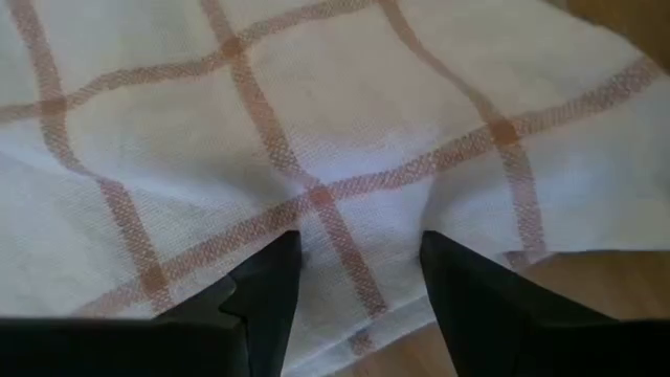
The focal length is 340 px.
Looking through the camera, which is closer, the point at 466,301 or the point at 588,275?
the point at 466,301

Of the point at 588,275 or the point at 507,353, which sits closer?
the point at 507,353

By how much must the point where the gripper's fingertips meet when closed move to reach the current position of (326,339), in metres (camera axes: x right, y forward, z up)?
(-0.013, 0.000, -0.030)

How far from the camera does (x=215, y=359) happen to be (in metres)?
0.04

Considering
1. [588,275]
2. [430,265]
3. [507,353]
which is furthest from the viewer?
[588,275]

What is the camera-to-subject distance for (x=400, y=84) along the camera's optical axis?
111mm

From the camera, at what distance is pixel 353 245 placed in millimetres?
108

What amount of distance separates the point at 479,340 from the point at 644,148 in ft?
0.31

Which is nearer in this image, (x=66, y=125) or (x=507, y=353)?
(x=507, y=353)

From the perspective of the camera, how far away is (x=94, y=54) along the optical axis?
0.359ft

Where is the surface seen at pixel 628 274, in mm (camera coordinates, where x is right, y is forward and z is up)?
(106, 121, -31)

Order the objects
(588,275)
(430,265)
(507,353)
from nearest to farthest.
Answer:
(507,353) → (430,265) → (588,275)

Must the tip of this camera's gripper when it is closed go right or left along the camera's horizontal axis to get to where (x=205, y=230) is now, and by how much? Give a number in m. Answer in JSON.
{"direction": "left", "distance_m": 0.052}

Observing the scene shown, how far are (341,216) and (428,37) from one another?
2.69 inches

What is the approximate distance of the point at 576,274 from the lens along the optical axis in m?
0.12

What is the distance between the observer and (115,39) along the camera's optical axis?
11.0 centimetres

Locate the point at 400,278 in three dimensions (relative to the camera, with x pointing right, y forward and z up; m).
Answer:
(0.021, 0.109, -0.028)

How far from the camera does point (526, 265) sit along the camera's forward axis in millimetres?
114

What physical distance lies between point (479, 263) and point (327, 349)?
0.195 feet

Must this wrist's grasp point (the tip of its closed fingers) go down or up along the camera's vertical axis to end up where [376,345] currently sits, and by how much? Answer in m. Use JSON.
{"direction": "down", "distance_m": 0.033}

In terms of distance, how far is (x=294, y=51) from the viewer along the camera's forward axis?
11.3 centimetres

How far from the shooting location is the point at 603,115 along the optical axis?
10.9 centimetres

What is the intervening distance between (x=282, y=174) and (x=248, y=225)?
2.0 centimetres

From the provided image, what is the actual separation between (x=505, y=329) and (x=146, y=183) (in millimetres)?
106

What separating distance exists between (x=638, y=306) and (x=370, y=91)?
12.4 cm

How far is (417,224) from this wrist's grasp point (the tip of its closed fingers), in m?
0.02

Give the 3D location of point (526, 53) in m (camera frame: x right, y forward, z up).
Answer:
(0.065, 0.114, 0.046)
